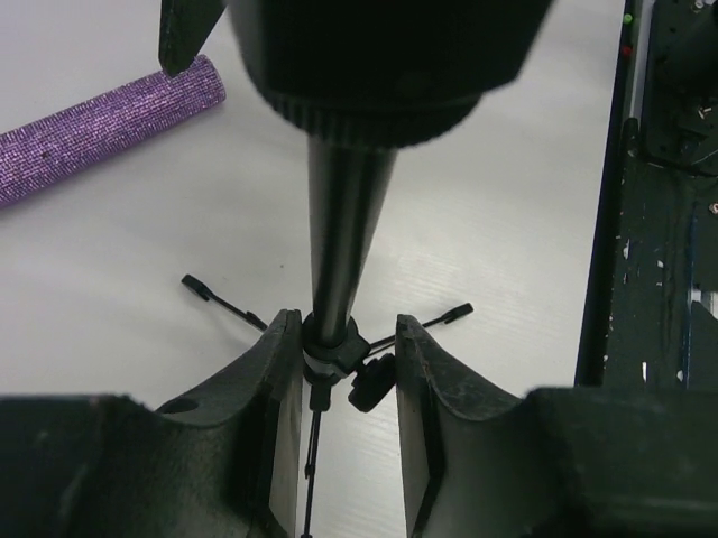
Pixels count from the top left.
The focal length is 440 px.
dist the black rail seen at [662, 224] to the spot at [542, 374] - 16.9 centimetres
farther from viewpoint the spot at [208, 317] vs the black rail seen at [662, 224] - The black rail seen at [662, 224]
deeper of the spot at [324, 362] and the spot at [560, 280] - The spot at [560, 280]
camera-to-spot at [33, 379] distance - 27.6 centimetres
the spot at [324, 362] to the spot at [208, 317] dist - 18.7 centimetres
distance from camera to the spot at [298, 225] - 32.6 centimetres
straight-line distance the spot at [298, 225] to the spot at [560, 280] - 20.2 centimetres
